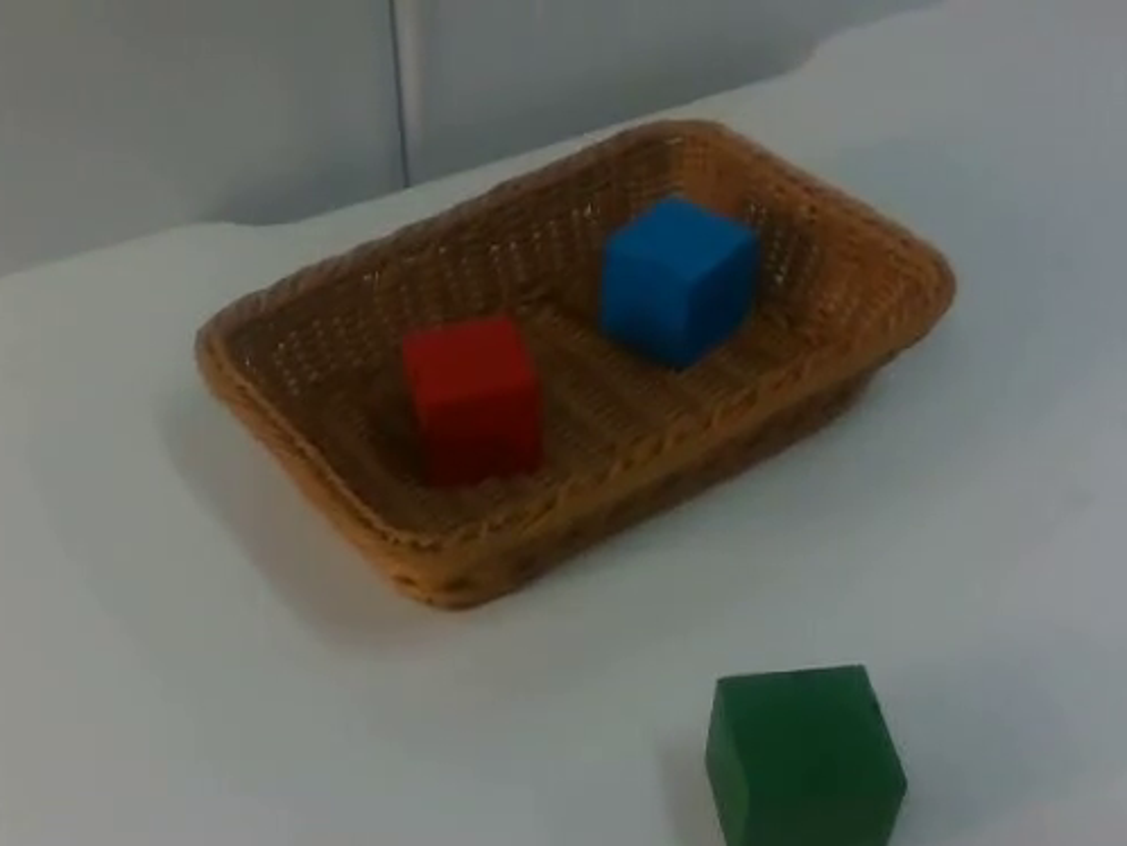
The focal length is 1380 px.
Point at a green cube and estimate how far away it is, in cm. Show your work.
Location: (804, 767)
Endpoints: (710, 779), (901, 760)
Span in the image = sqrt((901 - 710)^2 + (779 - 760)^2) = 192 px
Real span ≈ 6.5 cm
Distance from the camera = focal length * real span / span in the image = 1380 * 6.5 / 192 = 46.7 cm
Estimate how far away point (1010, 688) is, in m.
0.518
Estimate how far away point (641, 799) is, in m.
0.495
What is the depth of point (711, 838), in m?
0.482
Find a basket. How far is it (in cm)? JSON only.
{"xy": [426, 568], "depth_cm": 50.2}
